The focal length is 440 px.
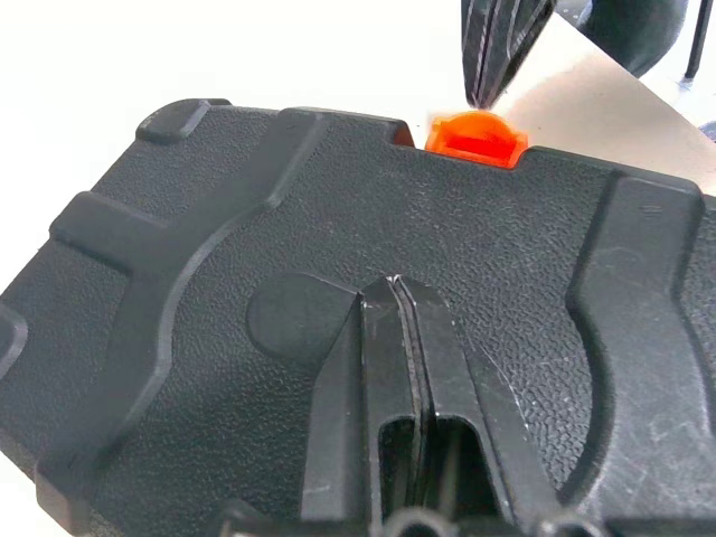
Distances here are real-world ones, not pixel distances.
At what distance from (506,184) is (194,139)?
108 millimetres

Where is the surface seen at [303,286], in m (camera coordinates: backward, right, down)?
(-0.114, -0.014, 0.005)

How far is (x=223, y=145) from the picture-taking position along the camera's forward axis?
0.498 feet

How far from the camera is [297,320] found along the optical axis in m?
0.11

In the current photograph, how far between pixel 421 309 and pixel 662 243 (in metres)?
0.06

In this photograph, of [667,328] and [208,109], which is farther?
[208,109]

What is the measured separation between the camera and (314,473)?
2.09 inches

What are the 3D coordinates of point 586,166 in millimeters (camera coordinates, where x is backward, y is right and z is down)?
(-109, 57, -26)

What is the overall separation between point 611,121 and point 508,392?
16.2 cm

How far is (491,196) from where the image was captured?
11.3 centimetres

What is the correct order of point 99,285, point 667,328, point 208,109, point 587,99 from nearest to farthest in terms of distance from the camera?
point 667,328 < point 99,285 < point 208,109 < point 587,99

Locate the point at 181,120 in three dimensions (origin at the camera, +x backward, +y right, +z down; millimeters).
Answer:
(-160, -63, -54)

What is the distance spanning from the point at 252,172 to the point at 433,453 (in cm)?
10.6

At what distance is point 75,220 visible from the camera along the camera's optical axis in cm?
14.9

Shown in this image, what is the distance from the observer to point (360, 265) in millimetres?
114

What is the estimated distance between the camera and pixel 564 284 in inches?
3.83

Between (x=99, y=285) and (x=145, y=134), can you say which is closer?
(x=99, y=285)

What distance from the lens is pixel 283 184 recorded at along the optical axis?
13.3cm

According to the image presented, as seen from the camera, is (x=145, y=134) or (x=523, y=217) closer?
(x=523, y=217)

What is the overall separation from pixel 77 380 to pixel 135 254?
0.04 meters

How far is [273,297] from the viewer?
0.372ft

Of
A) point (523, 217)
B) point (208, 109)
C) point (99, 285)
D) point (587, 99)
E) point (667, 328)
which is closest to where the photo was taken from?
point (667, 328)

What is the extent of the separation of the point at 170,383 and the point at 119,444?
0.02 m
